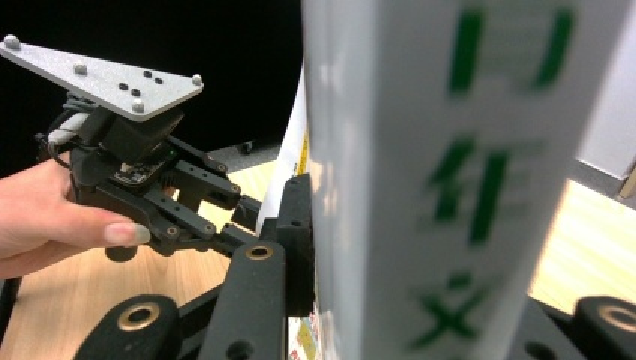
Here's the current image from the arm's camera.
camera-to-spot at (252, 213) minus camera-to-spot at (62, 74)? 8.1 centimeters
I'd like the distance from the camera to the spot at (627, 185). 122.0 centimeters
Relative to the camera, is the spot at (60, 135) nearer than the spot at (278, 44)? Answer yes or no. Yes
Distance between the spot at (252, 213) and the spot at (60, 135) please 12.4 centimeters
Please report the distance between the lens and the spot at (198, 38). 116.8 centimeters
Compute the depth of the spot at (296, 20) in camera coordinates. 130.0 centimeters
What is the direct line distance between the spot at (198, 38) and the spot at (296, 20)? 38.9 centimeters
